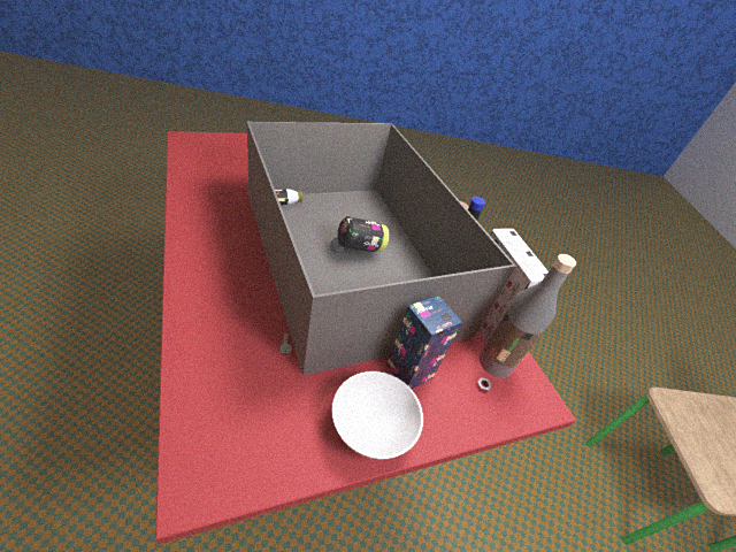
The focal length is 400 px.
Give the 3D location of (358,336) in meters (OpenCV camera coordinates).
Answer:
(-0.018, 0.111, 0.743)

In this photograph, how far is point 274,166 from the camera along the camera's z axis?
110.4 centimetres

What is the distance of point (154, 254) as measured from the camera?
7.247 feet

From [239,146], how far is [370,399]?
3.217 ft

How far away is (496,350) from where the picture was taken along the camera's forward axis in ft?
2.67

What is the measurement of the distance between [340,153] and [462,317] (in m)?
0.60

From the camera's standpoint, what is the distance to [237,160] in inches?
50.19

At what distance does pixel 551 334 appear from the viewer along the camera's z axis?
7.610 feet

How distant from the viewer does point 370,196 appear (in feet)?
4.13

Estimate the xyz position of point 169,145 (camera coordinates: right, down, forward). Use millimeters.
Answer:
(-621, -408, 1266)

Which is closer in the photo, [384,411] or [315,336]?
[315,336]

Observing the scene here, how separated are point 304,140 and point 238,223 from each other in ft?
0.92

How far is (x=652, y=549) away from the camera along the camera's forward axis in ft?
5.16

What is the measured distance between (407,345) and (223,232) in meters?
0.57

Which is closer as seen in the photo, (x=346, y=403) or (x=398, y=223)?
(x=346, y=403)

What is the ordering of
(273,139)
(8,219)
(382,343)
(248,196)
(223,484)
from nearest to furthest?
(223,484), (382,343), (273,139), (248,196), (8,219)

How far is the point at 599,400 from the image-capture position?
2040mm
